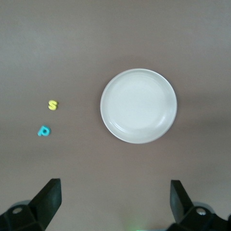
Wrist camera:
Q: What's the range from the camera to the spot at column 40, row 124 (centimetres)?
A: 52.7 cm
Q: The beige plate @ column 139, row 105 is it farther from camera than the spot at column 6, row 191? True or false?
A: false
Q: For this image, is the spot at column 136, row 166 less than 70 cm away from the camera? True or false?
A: true
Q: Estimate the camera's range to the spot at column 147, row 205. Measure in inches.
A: 22.9 in
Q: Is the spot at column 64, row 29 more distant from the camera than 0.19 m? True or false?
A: true
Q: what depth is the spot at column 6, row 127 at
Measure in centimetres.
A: 53.3 cm
